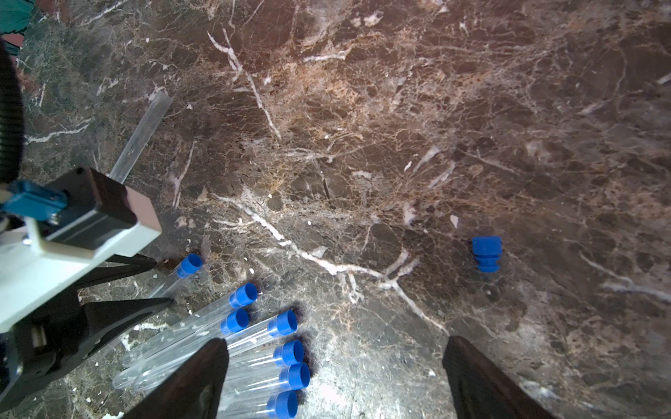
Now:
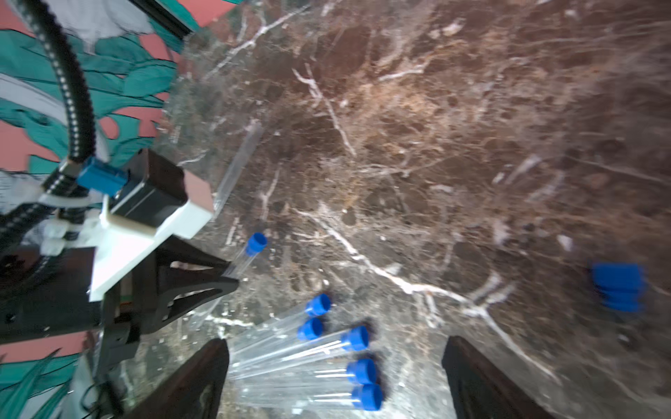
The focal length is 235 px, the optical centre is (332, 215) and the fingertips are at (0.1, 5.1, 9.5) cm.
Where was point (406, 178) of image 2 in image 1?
[331, 164]
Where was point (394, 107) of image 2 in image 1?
[319, 91]
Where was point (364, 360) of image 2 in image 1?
[291, 342]
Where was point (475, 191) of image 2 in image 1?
[390, 178]
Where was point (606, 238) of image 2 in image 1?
[481, 216]
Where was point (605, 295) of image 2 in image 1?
[479, 261]
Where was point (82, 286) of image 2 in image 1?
out of view
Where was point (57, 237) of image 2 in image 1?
out of view
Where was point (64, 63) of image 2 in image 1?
out of view
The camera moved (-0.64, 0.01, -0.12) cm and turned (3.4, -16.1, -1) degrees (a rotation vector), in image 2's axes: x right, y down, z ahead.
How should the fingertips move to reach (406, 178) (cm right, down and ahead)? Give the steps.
Same point in image 1: (331, 164)
Lens distortion: small
Corrected for the turn = (331, 164) rotated by (-3.4, 16.1, 1) degrees = (399, 177)
Shift in x = 399 - 406 = -7 px, too small to triangulate
Estimated depth ~ 19.5 cm
Right of the camera ~ 6.2 cm
Down from the camera ~ -2.8 cm
From the fingertips = (right, down, depth) - fingertips = (6.2, -2.8, 19.5) - (0.1, 5.1, 9.5) = (6.1, -7.9, 10.0) cm
Is that point where the fingertips would close? no
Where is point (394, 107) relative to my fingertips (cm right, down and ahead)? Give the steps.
Same point in image 1: (319, 91)
Lens distortion: small
Corrected for the turn = (319, 91) rotated by (-3.4, 16.1, 1) degrees = (387, 106)
Shift in x = 387 - 394 = -7 px, too small to triangulate
Estimated depth ~ 21.5 cm
Right of the camera ~ 5.7 cm
Down from the camera ~ -9.2 cm
From the fingertips = (right, down, depth) - fingertips = (5.7, -9.2, 21.5) - (0.1, 5.1, 9.5) = (5.6, -14.3, 12.0) cm
Is that point where the fingertips would close? no
